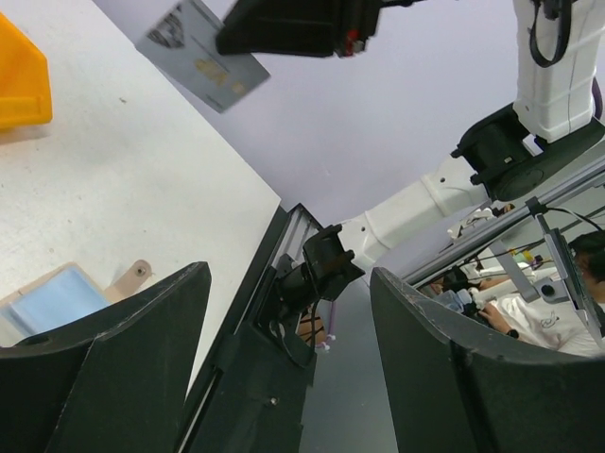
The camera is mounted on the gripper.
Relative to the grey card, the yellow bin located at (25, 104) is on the left in the image.
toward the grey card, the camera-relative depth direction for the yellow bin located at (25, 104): closer
